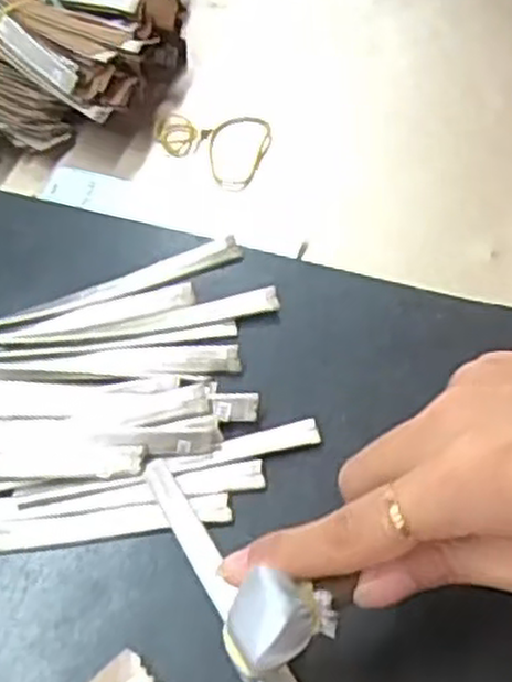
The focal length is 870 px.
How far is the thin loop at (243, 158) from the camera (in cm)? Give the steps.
Opposite edges: (239, 116), (239, 192)
True size: about 4.2 cm
Size in pixels = 192 - 116 = 76 px
Distance = focal length * true size / size in pixels = 870 * 4.2 / 76 = 48.1 cm
